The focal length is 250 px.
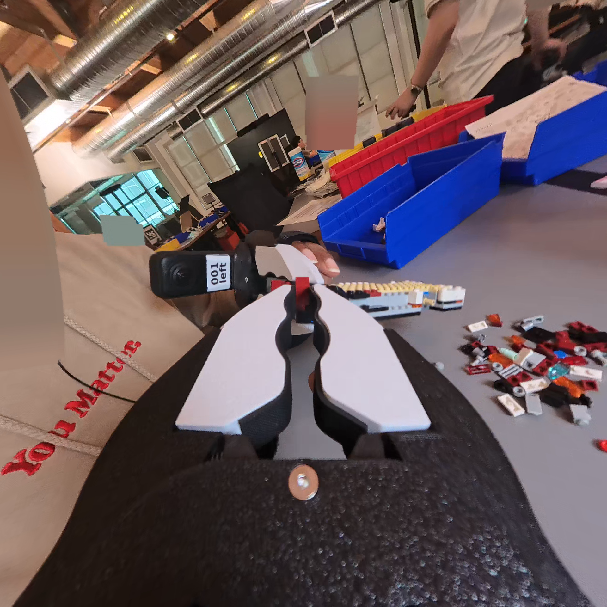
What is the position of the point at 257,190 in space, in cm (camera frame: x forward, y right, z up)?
(129.1, -23.5, 57.2)

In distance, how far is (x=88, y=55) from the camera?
8.815 feet

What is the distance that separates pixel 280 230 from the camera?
1.211m

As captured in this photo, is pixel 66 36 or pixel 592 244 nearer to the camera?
pixel 592 244

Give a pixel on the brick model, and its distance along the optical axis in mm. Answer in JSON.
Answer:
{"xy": [410, 295], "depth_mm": 196}

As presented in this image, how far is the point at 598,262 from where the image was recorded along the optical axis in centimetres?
27.0

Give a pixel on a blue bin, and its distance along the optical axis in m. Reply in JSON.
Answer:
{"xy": [410, 210], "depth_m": 0.390}

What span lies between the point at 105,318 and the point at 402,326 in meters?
0.340

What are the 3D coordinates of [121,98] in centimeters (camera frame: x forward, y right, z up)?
(429.5, -306.3, 346.3)

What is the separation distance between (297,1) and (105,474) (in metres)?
6.131

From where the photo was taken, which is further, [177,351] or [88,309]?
[177,351]

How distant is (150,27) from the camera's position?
266.7 centimetres

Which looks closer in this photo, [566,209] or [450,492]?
[450,492]

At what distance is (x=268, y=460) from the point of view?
53 mm

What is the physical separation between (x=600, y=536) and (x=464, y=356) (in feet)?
0.451

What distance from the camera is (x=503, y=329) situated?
259 mm

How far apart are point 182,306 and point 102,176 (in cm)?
640.6

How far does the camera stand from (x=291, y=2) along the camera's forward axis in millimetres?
3906

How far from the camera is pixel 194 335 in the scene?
13.69 inches
